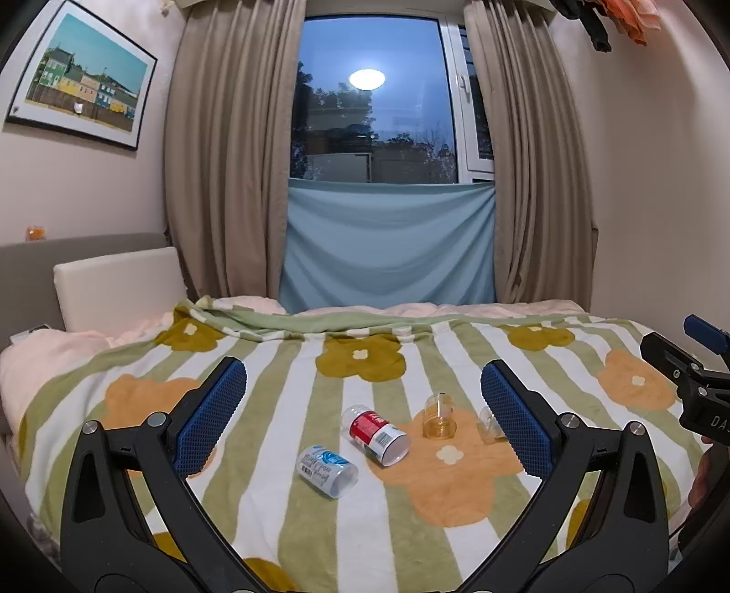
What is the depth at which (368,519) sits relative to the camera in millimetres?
278

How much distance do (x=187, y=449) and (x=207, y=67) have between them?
5.706 ft

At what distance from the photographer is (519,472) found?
319 millimetres

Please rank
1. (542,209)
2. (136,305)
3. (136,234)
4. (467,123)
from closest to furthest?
(136,305), (136,234), (542,209), (467,123)

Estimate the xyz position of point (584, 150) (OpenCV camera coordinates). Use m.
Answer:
(1.026, -0.618, 0.894)

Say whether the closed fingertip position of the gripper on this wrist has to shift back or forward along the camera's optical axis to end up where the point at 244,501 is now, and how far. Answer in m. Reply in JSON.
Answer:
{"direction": "forward", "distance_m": 0.141}

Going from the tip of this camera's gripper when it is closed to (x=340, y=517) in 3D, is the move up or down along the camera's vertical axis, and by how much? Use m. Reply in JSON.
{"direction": "down", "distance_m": 0.276}

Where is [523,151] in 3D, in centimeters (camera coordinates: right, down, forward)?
(70.8, -58.8, 100.7)

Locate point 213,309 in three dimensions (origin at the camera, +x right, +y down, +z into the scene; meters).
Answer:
(-0.504, 0.085, 0.851)

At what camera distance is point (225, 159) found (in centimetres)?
108.5

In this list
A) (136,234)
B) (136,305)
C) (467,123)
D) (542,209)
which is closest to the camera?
(136,305)

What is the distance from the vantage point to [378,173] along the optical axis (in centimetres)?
132.9

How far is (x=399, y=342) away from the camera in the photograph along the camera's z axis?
864 mm

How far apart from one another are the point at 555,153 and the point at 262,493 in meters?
1.525

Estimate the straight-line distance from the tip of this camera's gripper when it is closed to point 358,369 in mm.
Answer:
625

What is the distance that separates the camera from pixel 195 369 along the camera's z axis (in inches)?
22.29

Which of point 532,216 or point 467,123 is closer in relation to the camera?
point 532,216

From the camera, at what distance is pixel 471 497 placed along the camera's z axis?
0.964 ft

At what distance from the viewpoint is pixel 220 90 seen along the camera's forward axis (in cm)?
103.2

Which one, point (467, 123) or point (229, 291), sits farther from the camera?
point (467, 123)

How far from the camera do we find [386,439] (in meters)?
0.399

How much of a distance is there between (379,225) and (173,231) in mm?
948

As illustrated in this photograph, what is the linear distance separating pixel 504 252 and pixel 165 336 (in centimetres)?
135.5

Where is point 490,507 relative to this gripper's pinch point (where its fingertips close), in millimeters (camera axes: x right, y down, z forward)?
(173, 271, 134)

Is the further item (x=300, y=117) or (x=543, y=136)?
(x=300, y=117)

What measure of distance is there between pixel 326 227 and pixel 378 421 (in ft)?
3.220

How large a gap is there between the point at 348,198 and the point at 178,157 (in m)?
0.864
